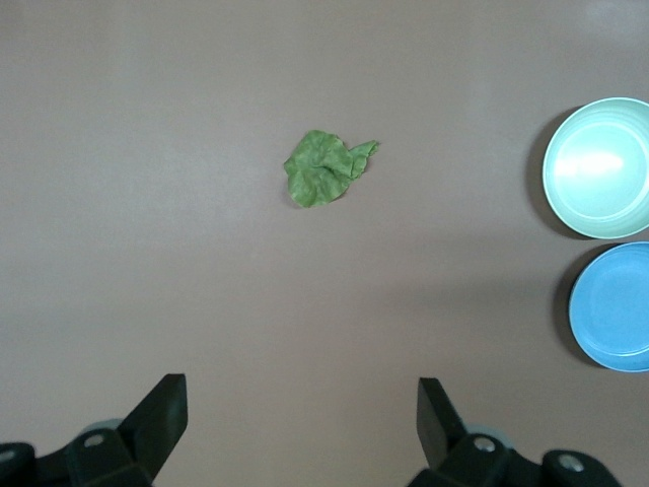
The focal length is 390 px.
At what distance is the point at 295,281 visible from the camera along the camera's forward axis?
1.950 feet

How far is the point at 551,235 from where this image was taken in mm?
585

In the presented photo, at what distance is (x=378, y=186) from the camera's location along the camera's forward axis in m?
0.580

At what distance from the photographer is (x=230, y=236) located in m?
0.589

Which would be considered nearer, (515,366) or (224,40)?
(224,40)

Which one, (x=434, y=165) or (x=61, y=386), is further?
(x=61, y=386)

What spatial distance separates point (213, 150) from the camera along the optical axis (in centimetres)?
57.8

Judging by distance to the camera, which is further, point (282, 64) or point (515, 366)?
point (515, 366)

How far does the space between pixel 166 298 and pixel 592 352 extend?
645 mm

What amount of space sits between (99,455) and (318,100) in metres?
0.541

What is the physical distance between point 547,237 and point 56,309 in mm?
757

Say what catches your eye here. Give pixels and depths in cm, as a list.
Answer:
- blue plate (614,304): 58.5 cm
- green lettuce (325,168): 56.8 cm
- mint green plate (598,167): 56.7 cm

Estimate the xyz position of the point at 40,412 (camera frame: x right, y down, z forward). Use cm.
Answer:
(-45.7, 26.1, 61.9)

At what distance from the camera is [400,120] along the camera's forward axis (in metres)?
0.571

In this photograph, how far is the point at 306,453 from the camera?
61.9cm

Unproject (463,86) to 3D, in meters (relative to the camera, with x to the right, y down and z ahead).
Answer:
(0.197, -0.233, 0.566)

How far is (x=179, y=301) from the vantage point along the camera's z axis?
599 millimetres

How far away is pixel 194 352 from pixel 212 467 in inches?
7.51
